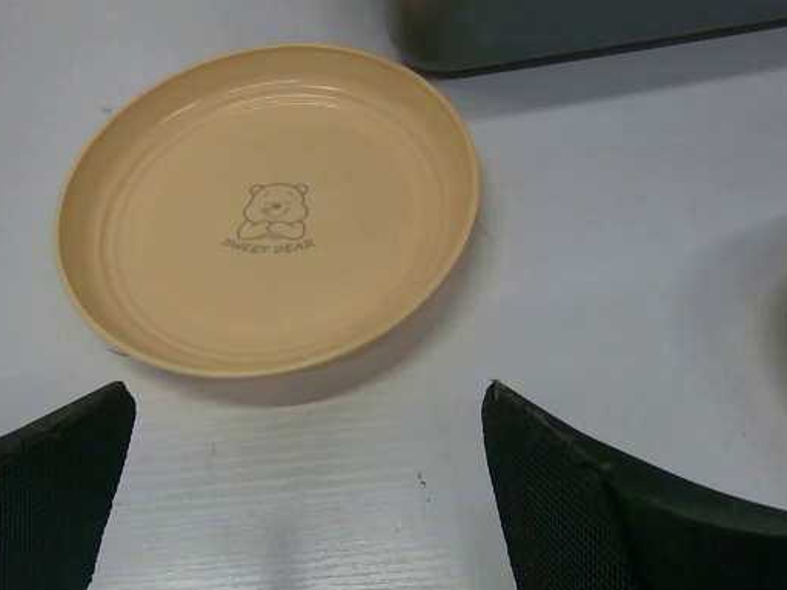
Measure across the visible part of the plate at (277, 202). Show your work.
Actual size ≈ 19.4 cm
Edge pixels: (58, 263), (475, 159)
Size in the image = √((475 − 58)² + (263 − 159)²) = 430 px
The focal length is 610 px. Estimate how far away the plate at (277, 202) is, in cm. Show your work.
Depth = focal length × actual size / size in the image = 610 × 19.4 / 430 = 27.5 cm
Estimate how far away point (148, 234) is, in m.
0.298
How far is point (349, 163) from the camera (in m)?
0.306
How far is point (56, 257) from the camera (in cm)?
26.9
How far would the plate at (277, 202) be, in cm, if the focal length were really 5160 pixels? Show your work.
Depth = focal length × actual size / size in the image = 5160 × 19.4 / 430 = 232.8 cm
